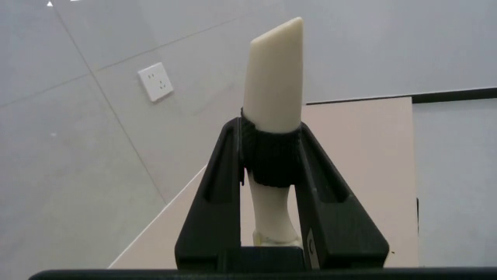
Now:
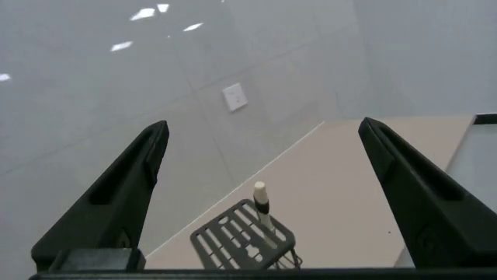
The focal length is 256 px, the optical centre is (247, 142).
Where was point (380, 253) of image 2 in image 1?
out of view
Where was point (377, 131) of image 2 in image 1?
on the gripper
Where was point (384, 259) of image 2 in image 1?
out of view
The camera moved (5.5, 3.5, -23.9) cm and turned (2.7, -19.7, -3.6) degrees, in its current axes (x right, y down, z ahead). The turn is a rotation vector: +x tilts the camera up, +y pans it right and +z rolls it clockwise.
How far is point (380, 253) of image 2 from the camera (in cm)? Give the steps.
Match in image 1: out of view, so can't triangulate
Estimated depth ≈ 54.1 cm
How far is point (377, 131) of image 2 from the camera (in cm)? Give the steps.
Match in image 1: it moves with the camera, so can't triangulate
Estimated depth ≈ 11.4 cm
